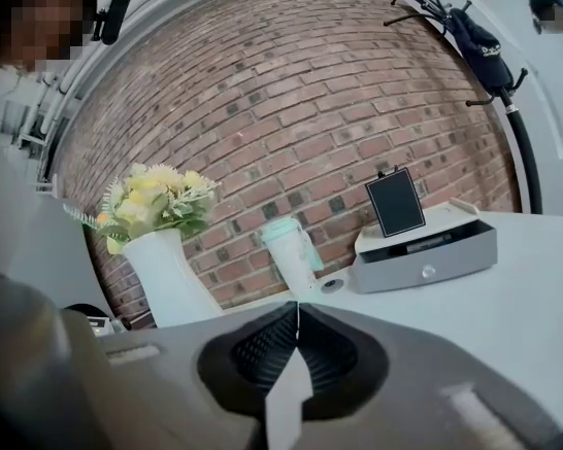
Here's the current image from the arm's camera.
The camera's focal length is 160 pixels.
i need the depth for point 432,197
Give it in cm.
roughly 38.7 cm
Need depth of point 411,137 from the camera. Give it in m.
roughly 0.380 m
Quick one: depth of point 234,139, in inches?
roughly 17.8 in
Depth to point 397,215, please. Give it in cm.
roughly 26.3 cm
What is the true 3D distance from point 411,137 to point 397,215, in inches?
roughly 14.2 in
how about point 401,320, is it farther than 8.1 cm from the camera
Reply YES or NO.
YES
